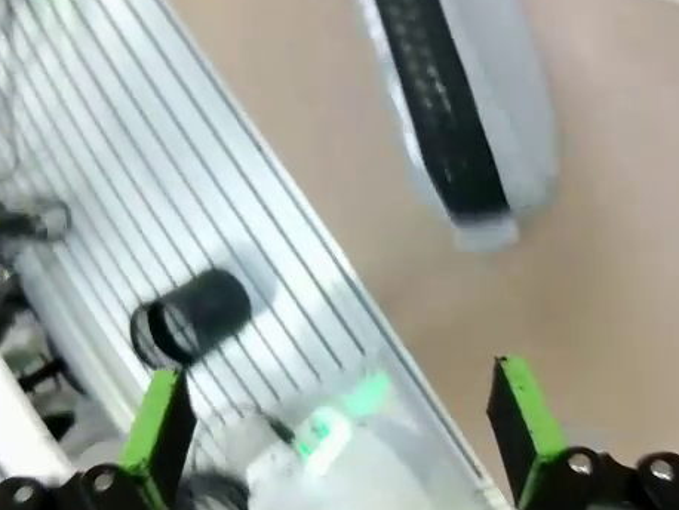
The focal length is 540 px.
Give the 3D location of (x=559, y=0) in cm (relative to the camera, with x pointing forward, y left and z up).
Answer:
(25.3, -12.0, 13.5)

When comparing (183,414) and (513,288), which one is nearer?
(183,414)

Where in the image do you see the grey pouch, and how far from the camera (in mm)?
(444, 64), 207 mm

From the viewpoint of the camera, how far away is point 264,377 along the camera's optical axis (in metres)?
0.55

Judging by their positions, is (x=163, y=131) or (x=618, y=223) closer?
(x=618, y=223)

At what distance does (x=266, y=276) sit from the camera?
20.70 inches

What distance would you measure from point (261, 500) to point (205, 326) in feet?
0.58

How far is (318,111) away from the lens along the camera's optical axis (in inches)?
12.55

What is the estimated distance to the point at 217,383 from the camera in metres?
0.58

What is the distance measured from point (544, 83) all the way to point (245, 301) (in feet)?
1.20

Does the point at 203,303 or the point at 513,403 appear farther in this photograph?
the point at 203,303

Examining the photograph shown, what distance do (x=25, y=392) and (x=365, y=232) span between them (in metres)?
0.56

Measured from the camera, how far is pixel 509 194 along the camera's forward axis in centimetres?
23.0

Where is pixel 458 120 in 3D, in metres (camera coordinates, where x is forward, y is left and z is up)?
(0.216, -0.050, 0.055)

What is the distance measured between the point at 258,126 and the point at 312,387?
11.48 inches

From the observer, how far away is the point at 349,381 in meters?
0.51

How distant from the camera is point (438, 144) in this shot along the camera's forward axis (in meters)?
0.22

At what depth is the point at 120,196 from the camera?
565 millimetres
